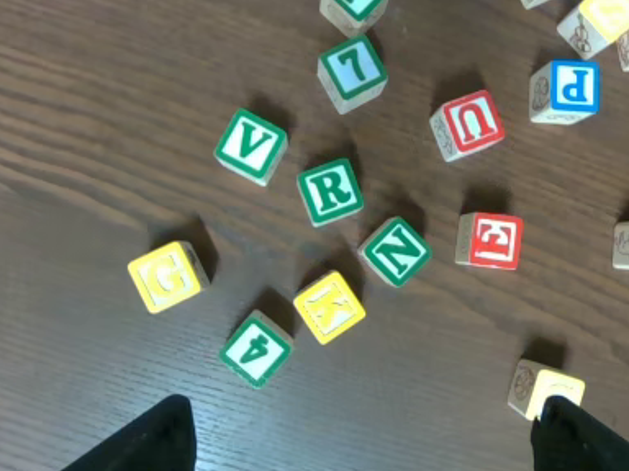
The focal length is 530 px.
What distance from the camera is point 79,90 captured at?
0.324 m

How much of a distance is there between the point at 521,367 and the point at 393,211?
12.5 centimetres

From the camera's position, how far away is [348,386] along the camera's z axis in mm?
322

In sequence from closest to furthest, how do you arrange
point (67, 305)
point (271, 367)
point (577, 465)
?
point (577, 465), point (271, 367), point (67, 305)

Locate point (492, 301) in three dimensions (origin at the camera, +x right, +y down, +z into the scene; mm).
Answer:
(112, 42, 325)

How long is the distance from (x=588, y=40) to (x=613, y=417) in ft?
0.787

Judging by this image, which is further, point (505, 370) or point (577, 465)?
point (505, 370)

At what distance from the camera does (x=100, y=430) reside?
12.52 inches

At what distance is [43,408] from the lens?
31.8 cm

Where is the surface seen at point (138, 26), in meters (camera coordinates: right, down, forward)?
(-0.104, -0.124, 0.327)

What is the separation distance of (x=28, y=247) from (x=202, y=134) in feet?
0.389

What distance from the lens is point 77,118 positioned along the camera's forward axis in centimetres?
32.4

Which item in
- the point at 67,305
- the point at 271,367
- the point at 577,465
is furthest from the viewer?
the point at 67,305

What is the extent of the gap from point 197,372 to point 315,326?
8.1 cm

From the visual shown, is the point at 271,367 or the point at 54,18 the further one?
the point at 54,18

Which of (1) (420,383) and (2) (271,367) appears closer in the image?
(2) (271,367)

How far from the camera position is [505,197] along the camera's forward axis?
0.327 m

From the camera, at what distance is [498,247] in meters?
0.296

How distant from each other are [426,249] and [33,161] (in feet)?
0.763

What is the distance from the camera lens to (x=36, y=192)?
32.2 centimetres

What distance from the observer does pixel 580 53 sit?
328 millimetres

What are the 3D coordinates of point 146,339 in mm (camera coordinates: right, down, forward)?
(-97, 61, 320)

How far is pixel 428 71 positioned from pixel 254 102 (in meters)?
0.109
